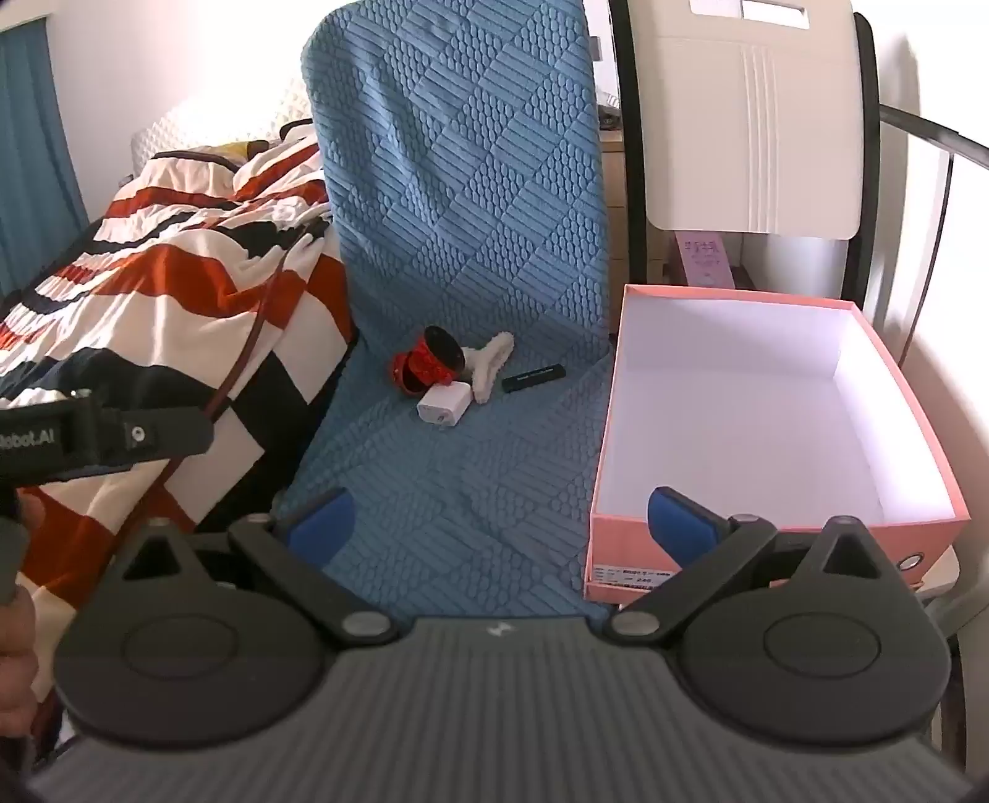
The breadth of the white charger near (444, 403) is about 6 cm.
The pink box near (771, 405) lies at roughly 48 cm from the camera.
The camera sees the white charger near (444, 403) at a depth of 54 cm.
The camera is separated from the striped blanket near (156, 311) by 47 cm.
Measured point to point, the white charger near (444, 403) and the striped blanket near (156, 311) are 41 cm apart.
